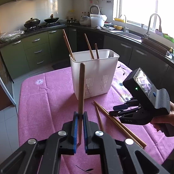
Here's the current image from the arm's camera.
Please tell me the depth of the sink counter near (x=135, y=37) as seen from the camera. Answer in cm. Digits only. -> 106.3
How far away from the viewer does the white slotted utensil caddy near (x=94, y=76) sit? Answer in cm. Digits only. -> 28.7
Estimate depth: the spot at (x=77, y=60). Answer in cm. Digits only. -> 28.8
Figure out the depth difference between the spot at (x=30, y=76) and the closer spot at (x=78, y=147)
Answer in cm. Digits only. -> 137.3
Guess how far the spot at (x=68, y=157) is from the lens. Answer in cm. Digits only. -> 19.9
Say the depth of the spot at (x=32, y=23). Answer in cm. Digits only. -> 121.8
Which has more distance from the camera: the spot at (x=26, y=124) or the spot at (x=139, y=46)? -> spot at (x=139, y=46)
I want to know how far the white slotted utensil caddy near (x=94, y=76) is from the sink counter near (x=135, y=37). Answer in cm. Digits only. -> 120.1
